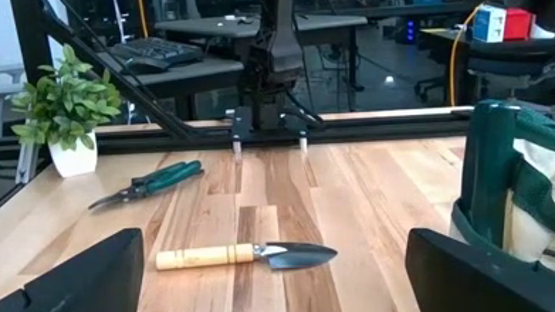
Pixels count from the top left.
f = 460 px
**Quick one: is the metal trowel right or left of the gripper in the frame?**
right

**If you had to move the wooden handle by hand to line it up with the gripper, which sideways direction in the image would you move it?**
right

